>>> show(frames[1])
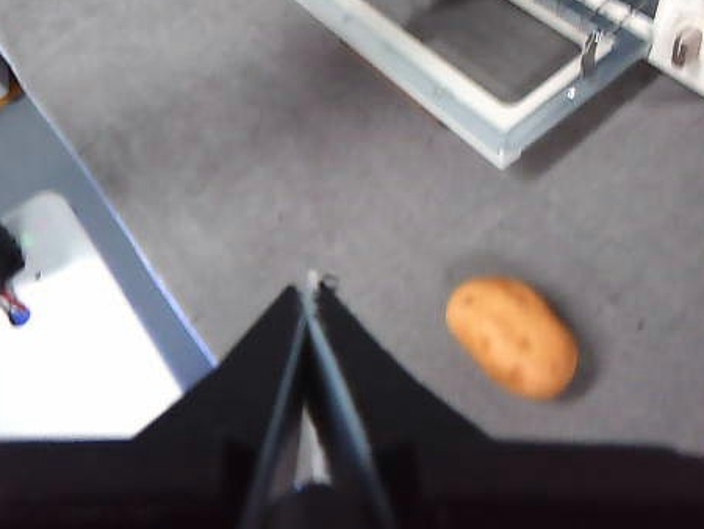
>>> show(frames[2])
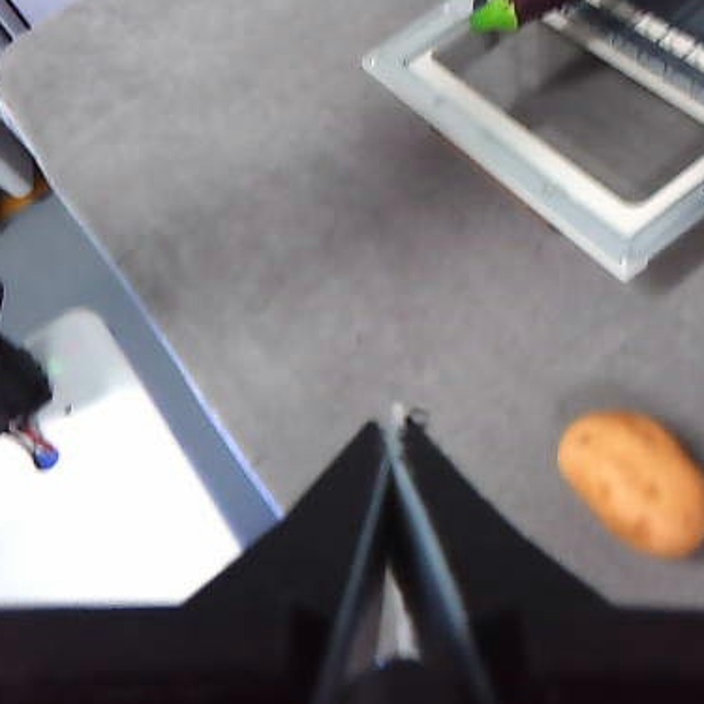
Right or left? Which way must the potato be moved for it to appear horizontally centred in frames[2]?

left

